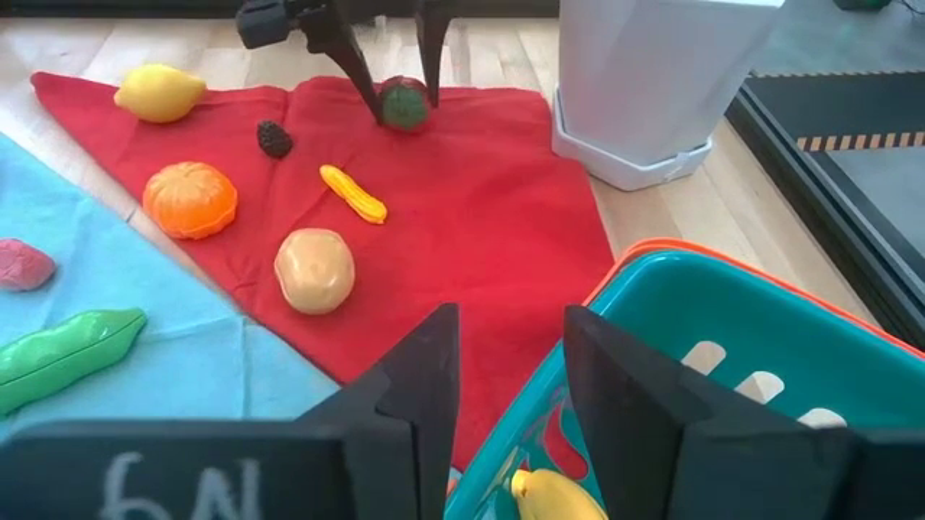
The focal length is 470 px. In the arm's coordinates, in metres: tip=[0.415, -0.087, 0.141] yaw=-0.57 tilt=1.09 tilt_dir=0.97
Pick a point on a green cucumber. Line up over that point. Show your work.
Green cucumber: pixel (59, 354)
Spot straight below the gripper: (485, 418)
Gap right in the picture ≈ -0.201 m
Gap up in the picture ≈ 0.058 m
Picture right, in the arm's axes = (cos(yaw), sin(yaw)) = (cos(-0.57), sin(-0.57)) = (0.842, -0.540)
Picture up, in the arm's axes = (-sin(yaw), cos(yaw)) = (0.540, 0.842)
Move = gap right × picture right + gap up × picture up = -0.201 × (0.842, -0.540) + 0.058 × (0.540, 0.842) = (-0.138, 0.157) m
Goal = tip + move = (0.415, -0.087) + (-0.138, 0.157) = (0.277, 0.070) m
Length of the move = √((-0.138)² + 0.157²) = 0.209 m
Lined up before the move (within 0.02 m)? 0.209 ≥ 0.02, so no
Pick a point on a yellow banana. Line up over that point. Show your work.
Yellow banana: pixel (551, 497)
Spot straight below the gripper: (485, 418)
Gap right in the picture ≈ 0.036 m
Gap up in the picture ≈ -0.003 m
Picture right, in the arm's axes = (cos(yaw), sin(yaw)) = (cos(-0.57), sin(-0.57)) = (0.842, -0.540)
Picture up, in the arm's axes = (-sin(yaw), cos(yaw)) = (0.540, 0.842)
Move = gap right × picture right + gap up × picture up = 0.036 × (0.842, -0.540) + (-0.003) × (0.540, 0.842) = (0.029, -0.022) m
Goal = tip + move = (0.415, -0.087) + (0.029, -0.022) = (0.444, -0.109) m
Length of the move = √(0.029² + (-0.022)²) = 0.036 m
Lined up before the move (within 0.02 m)? 0.036 ≥ 0.02, so no
